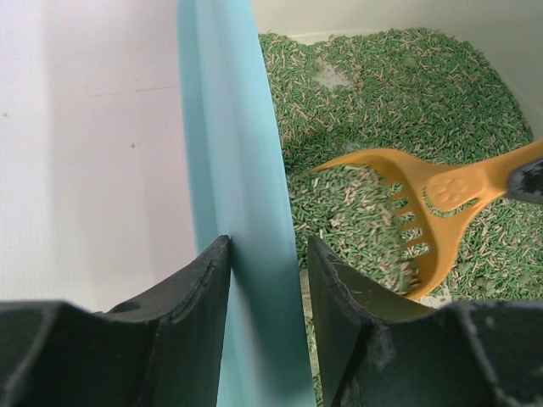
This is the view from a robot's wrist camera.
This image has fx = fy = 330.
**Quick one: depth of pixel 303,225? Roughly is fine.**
In this image, the depth of pixel 303,225 is roughly 26 cm.

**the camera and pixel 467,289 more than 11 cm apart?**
yes

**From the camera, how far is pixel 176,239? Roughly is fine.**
In this image, the depth of pixel 176,239 is roughly 27 cm.

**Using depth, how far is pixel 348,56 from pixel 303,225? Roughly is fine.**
The vector from pixel 348,56 to pixel 303,225 has a length of 18 cm.

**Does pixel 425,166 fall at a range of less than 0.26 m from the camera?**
yes

